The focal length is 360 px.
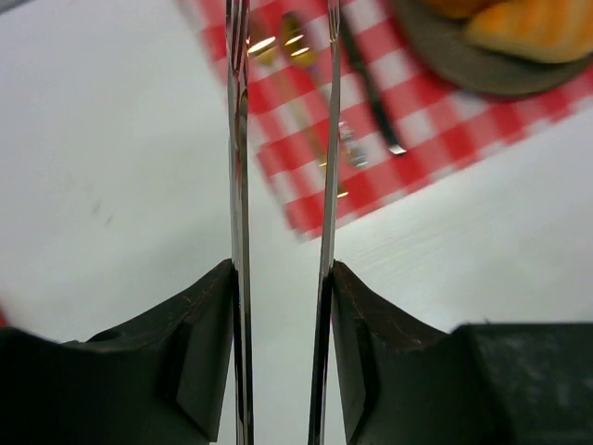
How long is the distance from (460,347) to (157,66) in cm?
40.2

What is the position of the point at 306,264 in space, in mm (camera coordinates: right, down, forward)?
(6, 43, 375)

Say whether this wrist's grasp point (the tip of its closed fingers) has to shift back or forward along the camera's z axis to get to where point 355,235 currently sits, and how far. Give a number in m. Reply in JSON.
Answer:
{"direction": "forward", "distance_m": 0.227}

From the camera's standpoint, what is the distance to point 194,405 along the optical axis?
0.089m

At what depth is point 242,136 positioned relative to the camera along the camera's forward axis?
0.368 meters

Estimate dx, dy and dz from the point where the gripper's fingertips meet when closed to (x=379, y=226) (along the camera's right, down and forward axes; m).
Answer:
(0.089, -0.015, 0.228)

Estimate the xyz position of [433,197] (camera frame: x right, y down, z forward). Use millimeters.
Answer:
(139, -26, 379)

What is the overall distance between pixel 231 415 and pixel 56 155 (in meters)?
0.320

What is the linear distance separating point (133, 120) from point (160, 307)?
32.5cm

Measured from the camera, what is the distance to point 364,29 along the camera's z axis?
368 millimetres

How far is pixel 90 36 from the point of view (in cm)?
36.1

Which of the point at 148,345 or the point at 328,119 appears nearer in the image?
the point at 148,345

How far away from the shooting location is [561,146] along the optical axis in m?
0.385

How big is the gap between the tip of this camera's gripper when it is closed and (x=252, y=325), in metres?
0.245

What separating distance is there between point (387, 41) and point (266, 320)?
31.2 cm

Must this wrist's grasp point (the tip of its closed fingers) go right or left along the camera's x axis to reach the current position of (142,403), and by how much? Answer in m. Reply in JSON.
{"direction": "left", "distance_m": 0.020}

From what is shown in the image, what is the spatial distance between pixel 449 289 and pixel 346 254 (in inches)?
4.57

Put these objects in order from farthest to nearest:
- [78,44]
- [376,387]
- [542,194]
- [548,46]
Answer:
[542,194], [78,44], [548,46], [376,387]

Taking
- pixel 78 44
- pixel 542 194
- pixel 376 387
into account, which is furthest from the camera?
pixel 542 194

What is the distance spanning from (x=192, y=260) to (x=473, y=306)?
29.8cm

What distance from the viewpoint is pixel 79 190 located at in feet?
1.194

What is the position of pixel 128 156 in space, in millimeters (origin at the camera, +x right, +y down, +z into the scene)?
(-174, -67, 365)

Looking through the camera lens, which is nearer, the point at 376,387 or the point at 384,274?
the point at 376,387

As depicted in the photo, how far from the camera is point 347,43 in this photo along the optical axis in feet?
1.209

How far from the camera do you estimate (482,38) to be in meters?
0.354

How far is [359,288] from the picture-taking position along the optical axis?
110mm

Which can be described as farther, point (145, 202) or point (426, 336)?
point (145, 202)
